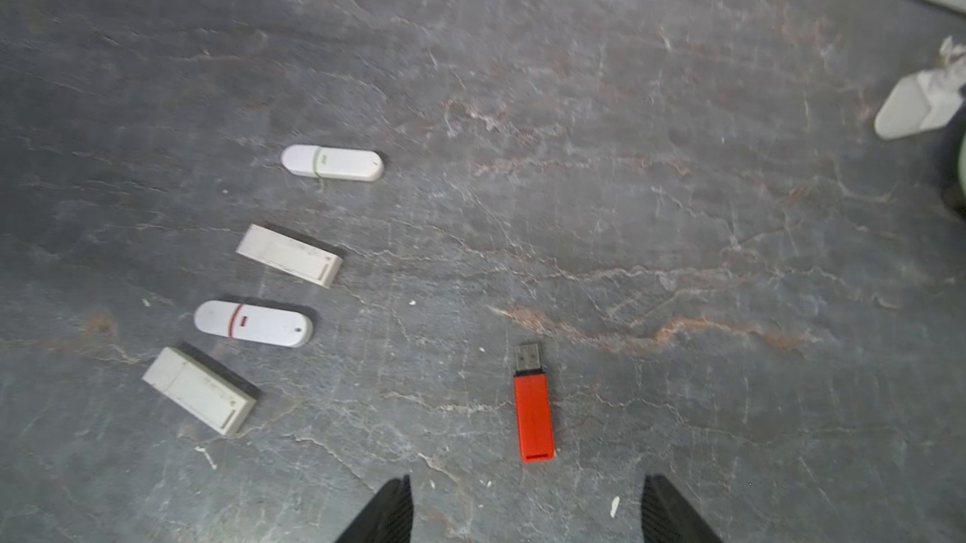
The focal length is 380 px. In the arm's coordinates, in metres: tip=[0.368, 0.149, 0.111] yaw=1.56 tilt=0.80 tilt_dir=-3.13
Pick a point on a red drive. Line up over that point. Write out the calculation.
Red drive: at (533, 417)
Spot straight below the gripper: (532, 458)
Offset right in the image ~ 0.001 m
Offset up in the image ~ 0.018 m
Image right, in the arm's axes = (cos(yaw), sin(yaw)) = (cos(1.56), sin(1.56)) = (0.011, 1.000)
Image up, in the arm's axes = (-sin(yaw), cos(yaw)) = (-1.000, 0.011)
Move = offset right * image right + offset up * image up = 0.001 * (0.011, 1.000) + 0.018 * (-1.000, 0.011) = (-0.018, 0.001) m
Goal = tip + move = (0.368, 0.149) + (-0.018, 0.001) = (0.350, 0.150) m
Length of the move = sqrt((-0.018)**2 + 0.001**2) = 0.018 m
Lined up already (within 0.02 m)? 0.018 < 0.02, so yes
